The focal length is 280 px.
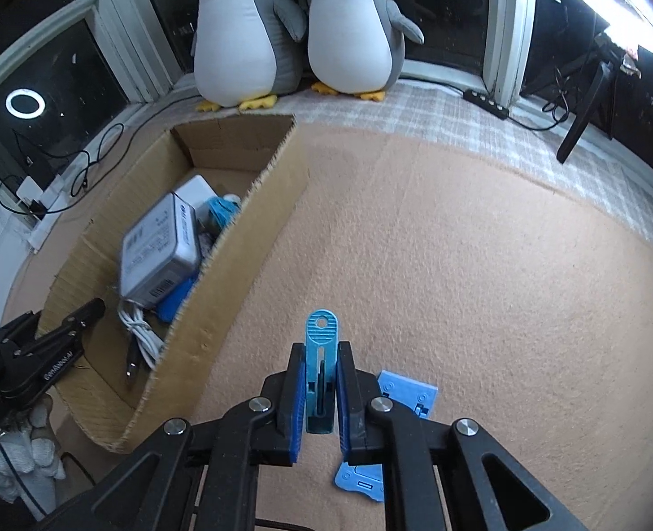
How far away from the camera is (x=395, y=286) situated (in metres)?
0.18

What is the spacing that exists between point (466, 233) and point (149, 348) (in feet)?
0.81

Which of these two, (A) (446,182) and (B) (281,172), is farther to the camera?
(A) (446,182)

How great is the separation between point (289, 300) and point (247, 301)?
0.03 meters

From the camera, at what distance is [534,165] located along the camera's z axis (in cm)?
23.0

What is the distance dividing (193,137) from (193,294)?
8.23 inches

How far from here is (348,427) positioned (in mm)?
67

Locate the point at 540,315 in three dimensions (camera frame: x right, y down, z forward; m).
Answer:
(0.157, 0.034, 0.156)

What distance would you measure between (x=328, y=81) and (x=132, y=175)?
26.5 centimetres

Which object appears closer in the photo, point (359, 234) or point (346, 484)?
point (346, 484)

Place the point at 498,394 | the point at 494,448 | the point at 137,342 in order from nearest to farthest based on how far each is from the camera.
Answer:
the point at 494,448 → the point at 498,394 → the point at 137,342

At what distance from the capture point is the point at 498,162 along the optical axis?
0.23 metres

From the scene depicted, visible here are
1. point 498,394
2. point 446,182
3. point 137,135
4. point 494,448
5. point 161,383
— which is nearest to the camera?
point 494,448

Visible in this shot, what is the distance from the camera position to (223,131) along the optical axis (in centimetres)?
23.0

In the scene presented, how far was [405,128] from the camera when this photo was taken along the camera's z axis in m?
0.28

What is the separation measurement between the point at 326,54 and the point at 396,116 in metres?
0.12

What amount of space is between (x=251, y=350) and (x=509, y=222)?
0.23 meters

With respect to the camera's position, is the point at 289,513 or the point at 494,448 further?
the point at 289,513

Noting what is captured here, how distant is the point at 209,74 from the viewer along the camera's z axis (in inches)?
12.09

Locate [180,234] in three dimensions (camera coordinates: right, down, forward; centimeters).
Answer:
(-9.5, -2.2, 16.3)

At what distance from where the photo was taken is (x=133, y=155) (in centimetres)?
35.7

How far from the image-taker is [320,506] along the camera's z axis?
0.392 feet

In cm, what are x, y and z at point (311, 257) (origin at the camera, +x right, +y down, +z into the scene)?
(-1.1, -0.6, 20.5)
